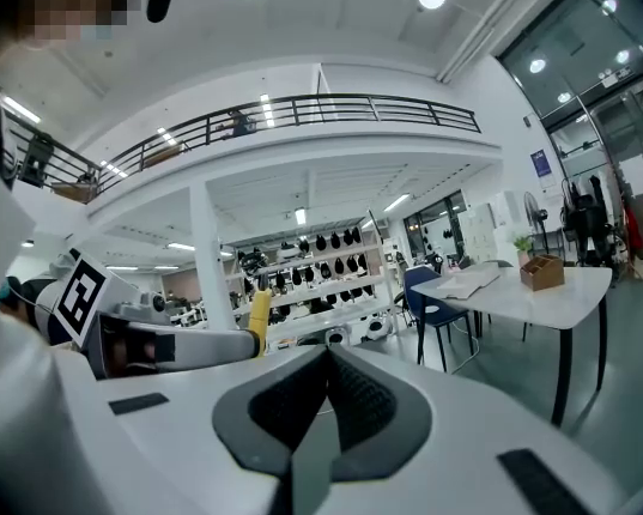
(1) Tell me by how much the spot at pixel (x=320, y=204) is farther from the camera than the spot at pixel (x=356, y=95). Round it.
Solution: 204 cm
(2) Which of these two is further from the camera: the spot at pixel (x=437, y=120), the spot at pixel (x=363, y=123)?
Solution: The spot at pixel (x=437, y=120)
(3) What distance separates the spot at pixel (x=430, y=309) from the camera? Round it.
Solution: 147 cm
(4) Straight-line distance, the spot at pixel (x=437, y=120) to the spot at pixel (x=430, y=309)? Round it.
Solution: 348 cm
